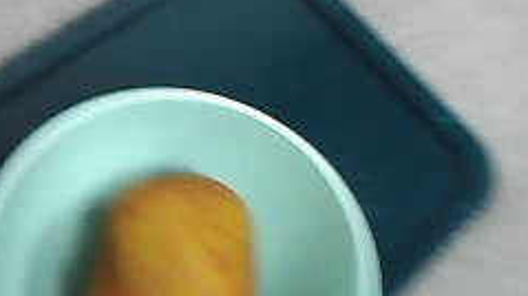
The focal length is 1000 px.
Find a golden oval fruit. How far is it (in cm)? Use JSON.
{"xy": [173, 277], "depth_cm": 32.0}
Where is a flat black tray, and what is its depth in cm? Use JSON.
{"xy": [297, 29], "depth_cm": 43.5}
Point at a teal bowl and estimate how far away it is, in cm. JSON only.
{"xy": [299, 224], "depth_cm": 35.3}
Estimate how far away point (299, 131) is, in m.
0.412
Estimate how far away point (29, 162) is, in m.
0.316
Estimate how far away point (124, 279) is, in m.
0.322
